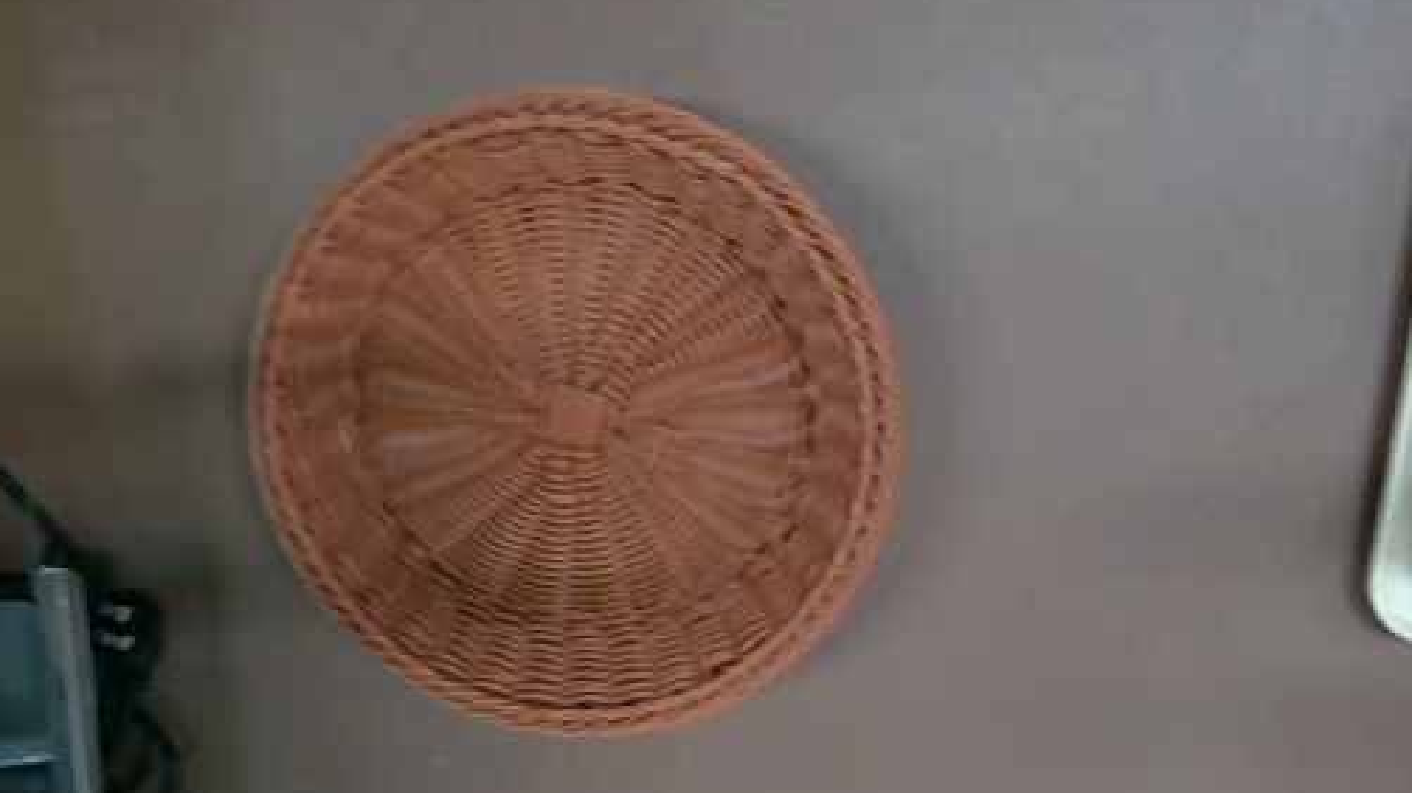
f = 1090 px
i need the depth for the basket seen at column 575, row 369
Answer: It's 52.0 cm away.
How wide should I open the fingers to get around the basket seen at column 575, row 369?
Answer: I'd say 29.1 cm.
